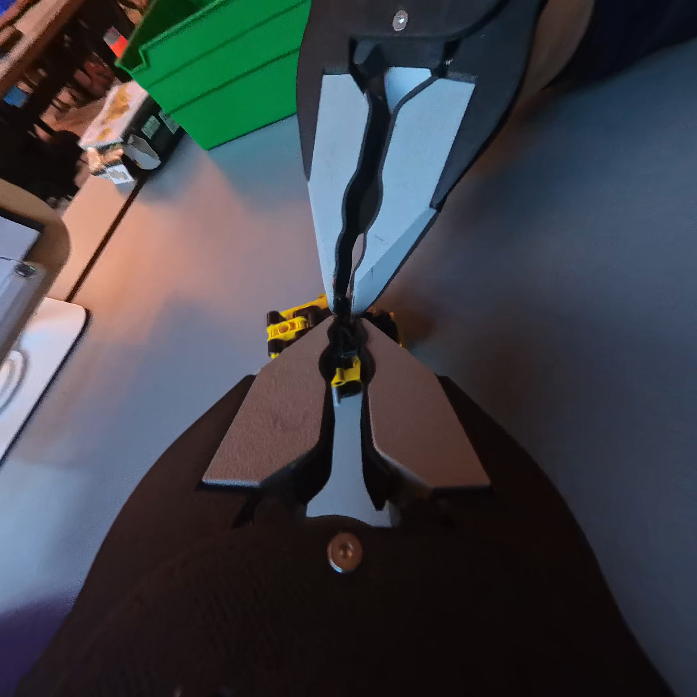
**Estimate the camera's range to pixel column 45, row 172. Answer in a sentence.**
It's roughly 154.5 centimeters from the lens.

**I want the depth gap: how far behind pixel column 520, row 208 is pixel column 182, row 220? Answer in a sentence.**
Pixel column 182, row 220 sits 14.3 centimeters further back.

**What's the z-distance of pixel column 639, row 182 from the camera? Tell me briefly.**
About 17.3 centimeters.

